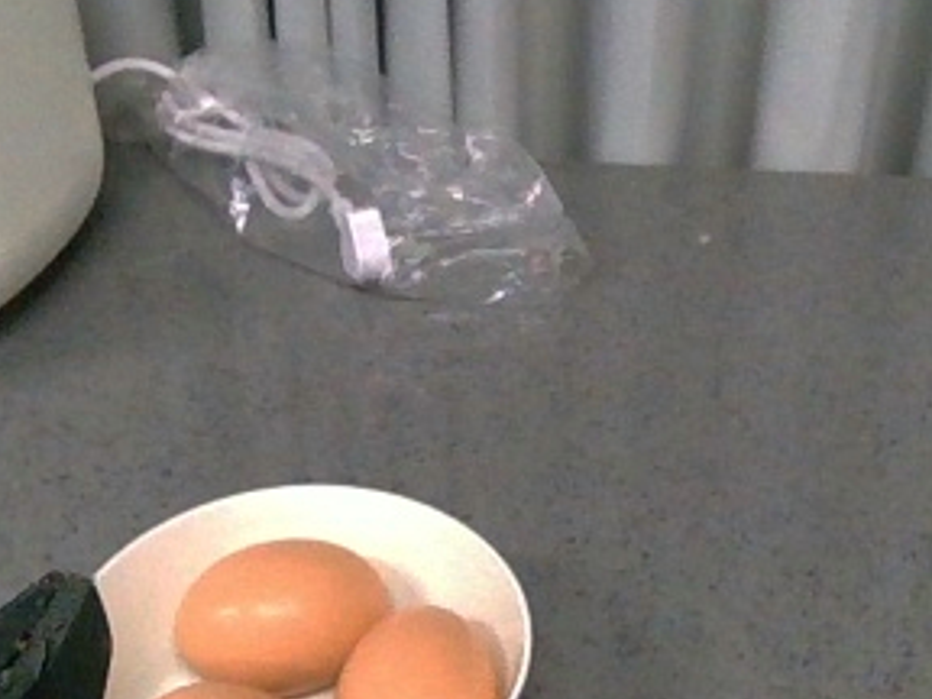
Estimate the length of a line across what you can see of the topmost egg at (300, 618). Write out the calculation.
True span ≈ 5.5 cm
Opposite edges: (176, 618), (380, 618)
Span in pixels = 380 − 176 = 204 px
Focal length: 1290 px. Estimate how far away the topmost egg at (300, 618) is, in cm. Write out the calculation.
Distance from the camera = focal length × true span / span in pixels = 1290 × 5.5 / 204 = 34.8 cm
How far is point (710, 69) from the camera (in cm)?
70.2
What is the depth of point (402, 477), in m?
0.45
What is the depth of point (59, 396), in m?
0.50
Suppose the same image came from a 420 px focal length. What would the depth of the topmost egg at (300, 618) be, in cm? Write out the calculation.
Distance from the camera = focal length × true span / span in pixels = 420 × 5.5 / 204 = 11.3 cm
